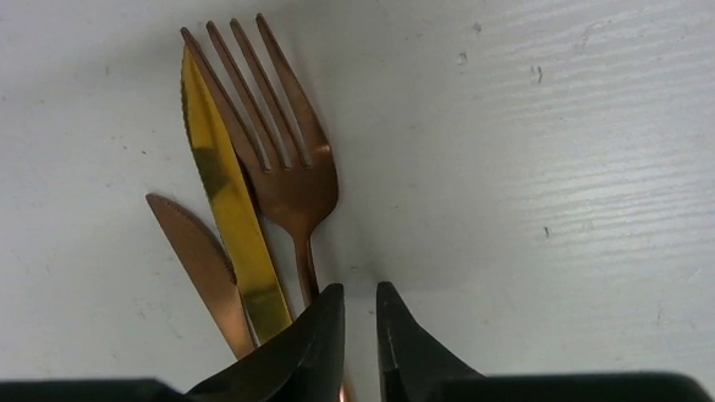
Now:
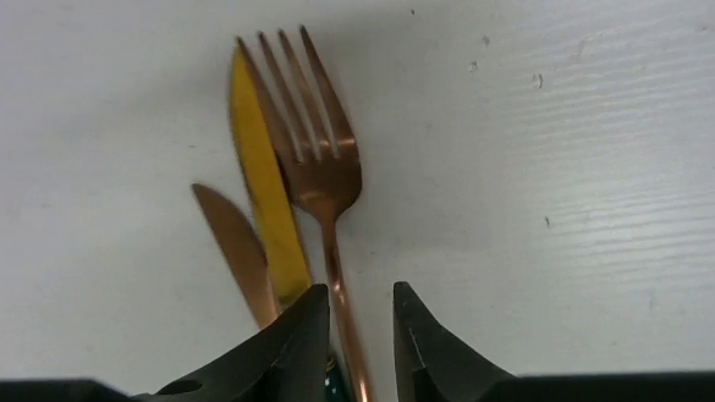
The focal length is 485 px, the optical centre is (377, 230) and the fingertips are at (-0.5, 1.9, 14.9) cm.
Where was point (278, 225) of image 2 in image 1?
[245, 238]
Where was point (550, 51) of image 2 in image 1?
[551, 40]
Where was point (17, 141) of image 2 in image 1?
out of view
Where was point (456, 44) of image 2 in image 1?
[442, 33]
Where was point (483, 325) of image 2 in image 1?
[476, 342]
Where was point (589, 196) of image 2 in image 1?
[594, 203]
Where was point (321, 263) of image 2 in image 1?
[295, 279]
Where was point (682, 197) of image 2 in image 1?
[697, 203]
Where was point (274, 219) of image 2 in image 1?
[241, 232]
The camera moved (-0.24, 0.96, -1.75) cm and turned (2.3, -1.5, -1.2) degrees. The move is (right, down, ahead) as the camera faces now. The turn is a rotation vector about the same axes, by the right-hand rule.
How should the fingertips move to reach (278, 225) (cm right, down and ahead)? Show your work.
Match in image 1: (245, 238)
Lens distortion: small
With the camera's turn undone = (245, 238) rotated by (-2.3, 1.5, 1.2) degrees = (258, 255)
Parallax in y = 255 - 225 = 30 px
Pixels from centre = 255 - 230 = 25 px
Depth = (focal length * move down - pixels from centre * move ahead) / parallax = (485 * 0.96 - 25 * (-1.75)) / 30 = (465.6 - (-43.75)) / 30 = 509.35 / 30 = 17.0 cm
Right of the camera = (x - centre x) * depth / focal length = (278 - 377) * 17.0 / 485 = -3.5 cm
Down from the camera = (y - centre y) * depth / focal length = (225 - 230) * 17.0 / 485 = -0.2 cm
From the fingertips = (right, down, depth) - fingertips = (-3.5, -0.2, 17.0) - (-0.5, 1.9, 14.9) = (-3.0, -2.1, 2.1) cm
Would the fingertips close on that exact spot? no
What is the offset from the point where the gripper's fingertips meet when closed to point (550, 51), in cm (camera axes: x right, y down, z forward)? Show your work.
Match in image 1: (551, 40)
Lens distortion: small
With the camera's turn undone = (551, 40) rotated by (-2.3, 1.5, 1.2) degrees = (567, 64)
Parallax in x = 567 - 550 = 17 px
Pixels from centre = 567 - 377 = 190 px
Depth = (focal length * move right - pixels from centre * move ahead) / parallax = (485 * (-0.24) - 190 * (-1.75)) / 17 = (-116.4 - (-332.5)) / 17 = 216.1 / 17 = 12.7 cm
Right of the camera = (x - centre x) * depth / focal length = (550 - 377) * 12.7 / 485 = 4.5 cm
Down from the camera = (y - centre y) * depth / focal length = (51 - 230) * 12.7 / 485 = -4.7 cm
From the fingertips = (right, down, depth) - fingertips = (4.5, -4.7, 12.7) - (-0.5, 1.9, 14.9) = (5.0, -6.6, -2.2) cm
Would the fingertips close on that exact spot? no
